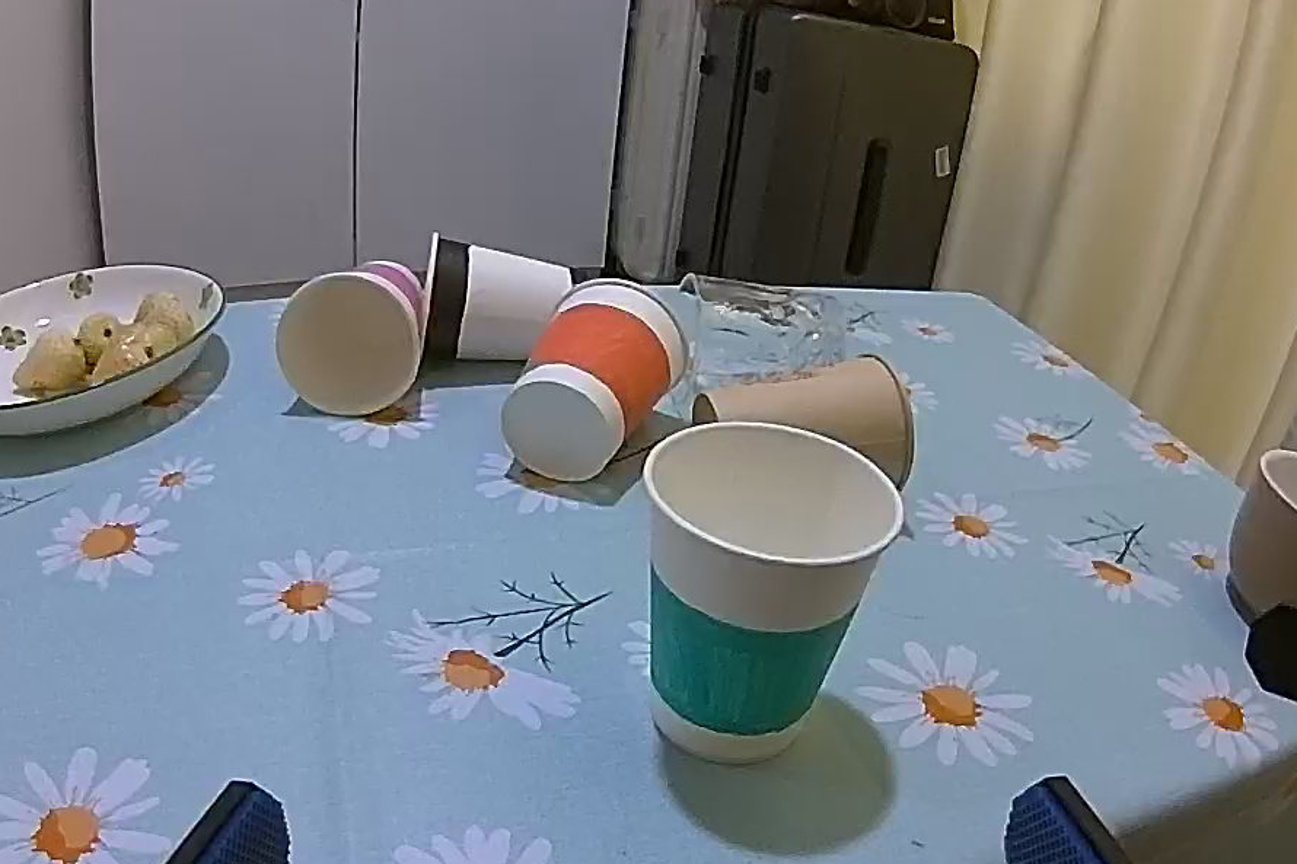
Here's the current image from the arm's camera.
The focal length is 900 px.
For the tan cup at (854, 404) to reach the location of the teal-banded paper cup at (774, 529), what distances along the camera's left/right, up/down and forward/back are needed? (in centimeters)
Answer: Left: 5.0cm, down: 5.7cm, back: 9.8cm
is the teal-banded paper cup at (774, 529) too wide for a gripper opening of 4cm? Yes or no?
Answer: Yes
